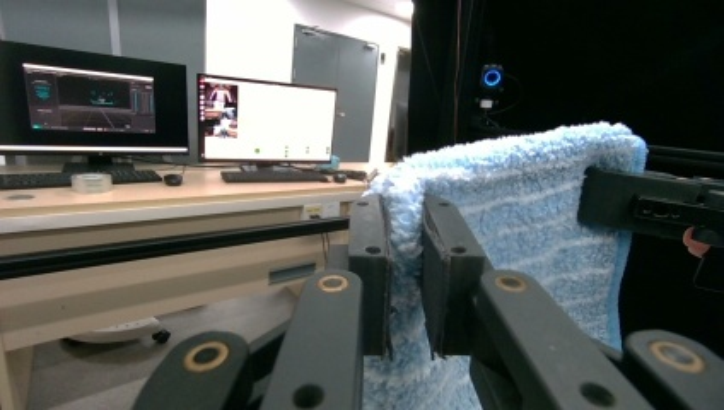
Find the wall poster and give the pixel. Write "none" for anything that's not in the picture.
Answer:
none
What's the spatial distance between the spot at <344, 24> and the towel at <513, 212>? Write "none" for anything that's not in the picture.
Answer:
About 496.4cm.
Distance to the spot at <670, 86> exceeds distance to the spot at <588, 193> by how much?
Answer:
About 79.8cm.
